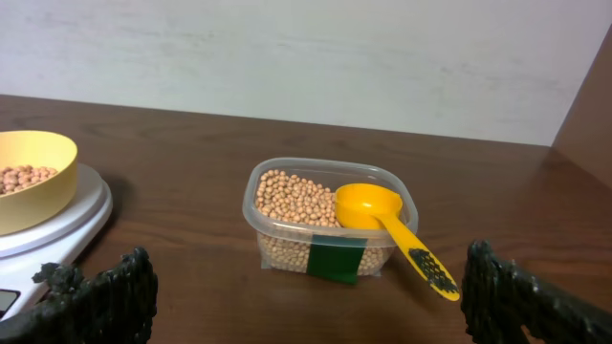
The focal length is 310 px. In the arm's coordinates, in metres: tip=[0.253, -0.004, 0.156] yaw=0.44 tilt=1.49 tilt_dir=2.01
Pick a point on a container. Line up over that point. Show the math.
Container: at (316, 165)
Where the gripper would land: below the image
Offset right in the image ≈ 0.019 m
Offset up in the image ≈ 0.239 m
Image right, in the arm's axes = (cos(yaw), sin(yaw)) = (cos(0.44), sin(0.44)) = (0.905, 0.426)
Image up, in the arm's axes = (-sin(yaw), cos(yaw)) = (-0.426, 0.905)
Move = offset right · image right + offset up · image up = 0.019 · (0.905, 0.426) + 0.239 · (-0.426, 0.905) = (-0.085, 0.224) m
New position = tip + move = (0.253, -0.004) + (-0.085, 0.224) = (0.168, 0.220) m
Distance to move = √((-0.085)² + 0.224²) = 0.240 m
Lined up before moving (within 0.02 m)? 0.240 ≥ 0.02, so no
